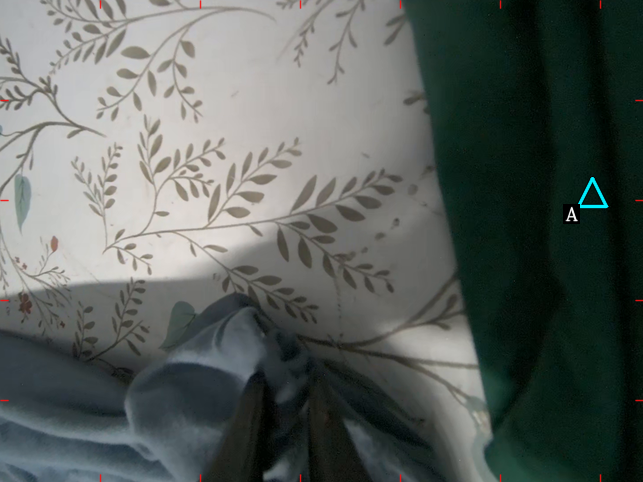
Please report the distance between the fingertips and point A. 0.088 meters
